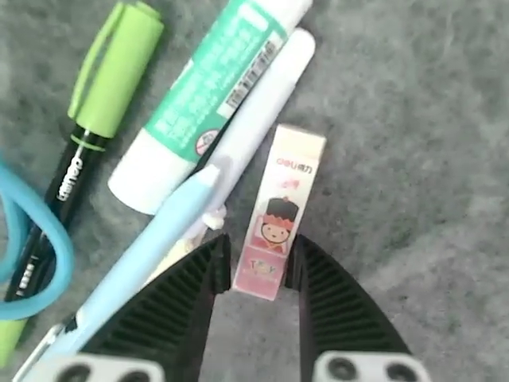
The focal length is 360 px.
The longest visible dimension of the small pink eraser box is 2.5 inches.
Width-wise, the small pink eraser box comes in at 0.7 inches.
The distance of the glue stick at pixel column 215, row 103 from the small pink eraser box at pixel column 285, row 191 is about 1.5 inches.
